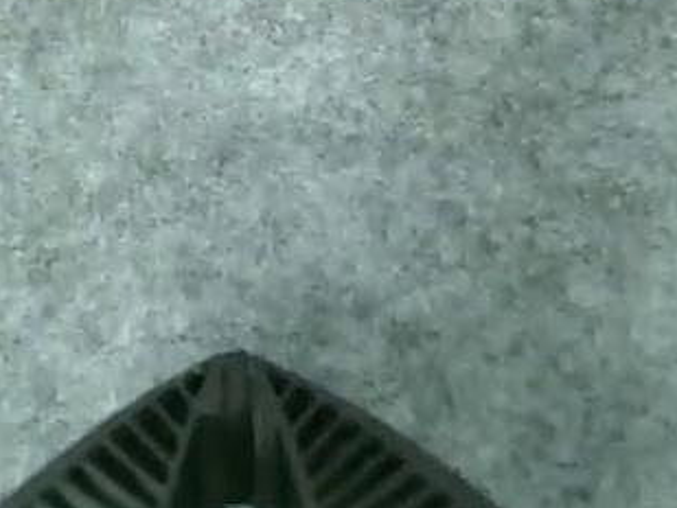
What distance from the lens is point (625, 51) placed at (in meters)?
0.175

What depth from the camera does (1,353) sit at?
159 mm

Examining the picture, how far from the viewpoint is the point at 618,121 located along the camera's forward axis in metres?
0.171

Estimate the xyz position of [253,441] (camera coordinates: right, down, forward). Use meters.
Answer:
(-0.010, 0.023, 0.121)

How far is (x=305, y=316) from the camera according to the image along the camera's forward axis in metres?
0.162

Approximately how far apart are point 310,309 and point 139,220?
0.033 metres

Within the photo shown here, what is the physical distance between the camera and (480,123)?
0.560 feet

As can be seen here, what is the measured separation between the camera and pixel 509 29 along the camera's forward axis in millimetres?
175

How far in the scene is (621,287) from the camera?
16.4cm

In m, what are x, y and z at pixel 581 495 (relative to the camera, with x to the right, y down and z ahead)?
(0.037, 0.037, 0.155)

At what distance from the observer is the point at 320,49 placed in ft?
0.569

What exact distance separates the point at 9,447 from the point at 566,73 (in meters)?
0.112

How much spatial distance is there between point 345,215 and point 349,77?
25mm

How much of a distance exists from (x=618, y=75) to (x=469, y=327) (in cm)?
5.2

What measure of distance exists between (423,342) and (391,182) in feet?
0.091

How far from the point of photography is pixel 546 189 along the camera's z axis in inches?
6.61

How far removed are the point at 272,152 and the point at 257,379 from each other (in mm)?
54

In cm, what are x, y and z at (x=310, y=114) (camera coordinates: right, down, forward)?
(-0.5, -2.4, 17.0)
